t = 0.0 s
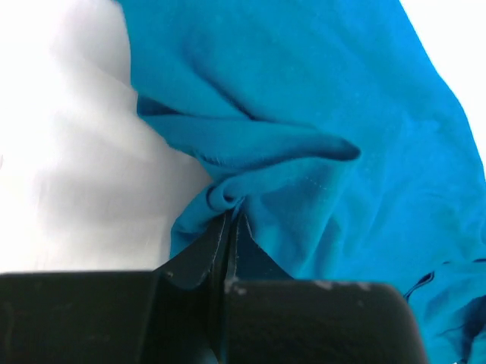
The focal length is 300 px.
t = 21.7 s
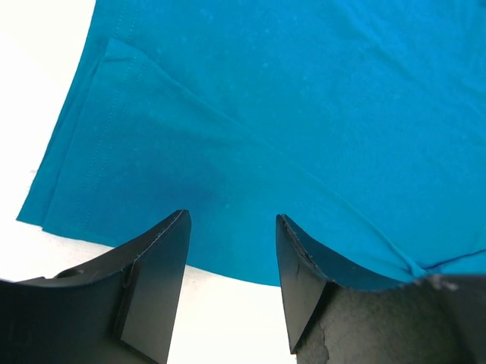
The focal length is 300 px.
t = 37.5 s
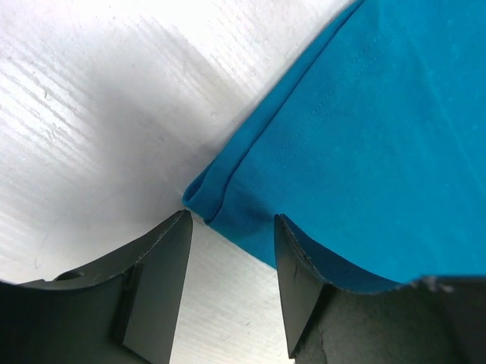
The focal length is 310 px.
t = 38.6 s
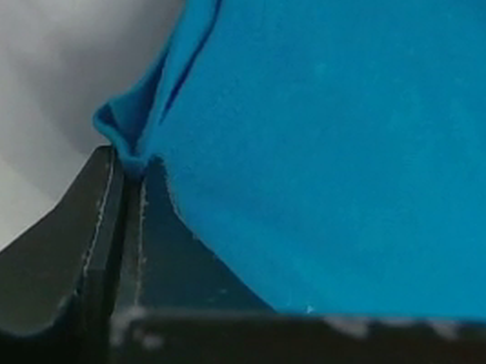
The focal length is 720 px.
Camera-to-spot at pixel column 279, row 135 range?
191 mm
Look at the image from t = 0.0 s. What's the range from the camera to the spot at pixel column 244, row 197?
164 mm
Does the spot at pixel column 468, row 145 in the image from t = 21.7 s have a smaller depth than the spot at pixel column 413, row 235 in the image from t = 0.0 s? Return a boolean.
false
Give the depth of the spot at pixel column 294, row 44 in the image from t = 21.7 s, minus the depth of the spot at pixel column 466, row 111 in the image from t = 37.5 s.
41 mm
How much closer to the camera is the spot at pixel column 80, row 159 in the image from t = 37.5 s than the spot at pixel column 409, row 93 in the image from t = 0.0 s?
47 mm
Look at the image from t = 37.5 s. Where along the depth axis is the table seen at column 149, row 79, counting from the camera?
124 mm
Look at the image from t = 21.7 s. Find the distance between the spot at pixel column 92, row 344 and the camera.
61 mm
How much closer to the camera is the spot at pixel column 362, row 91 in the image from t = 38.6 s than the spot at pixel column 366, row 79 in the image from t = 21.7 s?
62 mm
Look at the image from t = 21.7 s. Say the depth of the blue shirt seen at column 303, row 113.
239 mm
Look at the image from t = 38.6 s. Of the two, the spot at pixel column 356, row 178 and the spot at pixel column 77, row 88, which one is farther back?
the spot at pixel column 356, row 178
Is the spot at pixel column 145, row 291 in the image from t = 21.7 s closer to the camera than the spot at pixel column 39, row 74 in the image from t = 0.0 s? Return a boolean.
true
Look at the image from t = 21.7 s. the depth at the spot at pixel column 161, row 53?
183 mm
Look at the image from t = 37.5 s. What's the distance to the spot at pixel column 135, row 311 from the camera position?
74 mm
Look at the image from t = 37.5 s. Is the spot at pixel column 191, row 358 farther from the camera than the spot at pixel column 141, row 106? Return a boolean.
true
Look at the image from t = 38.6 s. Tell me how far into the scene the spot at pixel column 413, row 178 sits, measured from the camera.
215 mm
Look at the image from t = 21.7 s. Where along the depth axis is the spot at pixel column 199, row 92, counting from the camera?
199 mm
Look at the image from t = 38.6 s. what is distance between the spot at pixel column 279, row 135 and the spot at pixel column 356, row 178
29 mm
